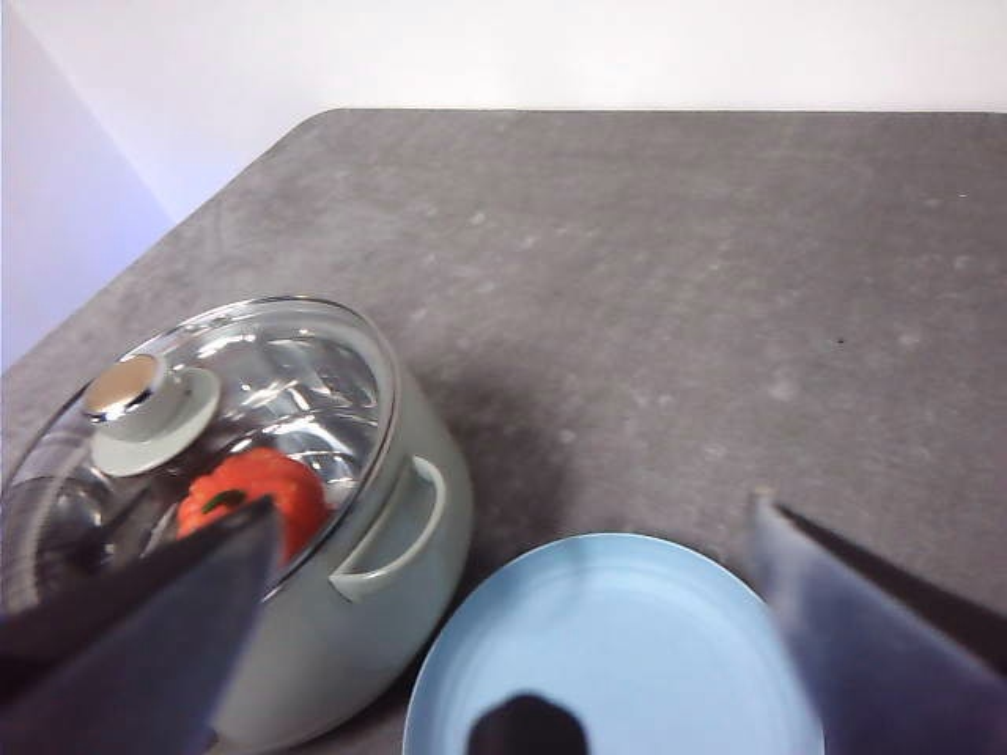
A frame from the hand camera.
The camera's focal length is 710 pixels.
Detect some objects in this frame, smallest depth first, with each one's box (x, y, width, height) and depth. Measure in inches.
red bell pepper: [176, 448, 153, 112]; 15.6 in
gray cooking pot: [0, 297, 472, 453]; 18.8 in
glass pot lid: [0, 297, 398, 316]; 18.9 in

